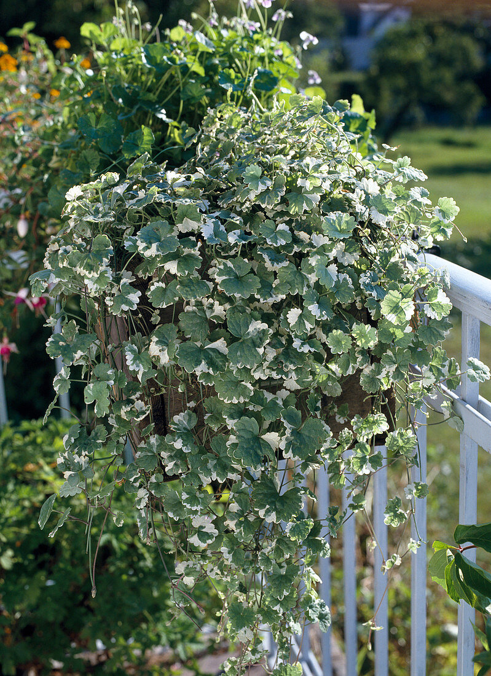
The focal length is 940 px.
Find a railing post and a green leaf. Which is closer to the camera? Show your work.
Railing post: pixel (59, 369), depth ≈ 174.1 cm
Green leaf: pixel (251, 444), depth ≈ 92.9 cm
Depths: 92.9 < 174.1
Closer to the camera: green leaf
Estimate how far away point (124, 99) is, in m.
1.141
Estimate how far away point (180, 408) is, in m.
0.989
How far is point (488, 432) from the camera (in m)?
0.973
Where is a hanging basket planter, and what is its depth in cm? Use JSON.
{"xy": [251, 343], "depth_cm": 92.6}
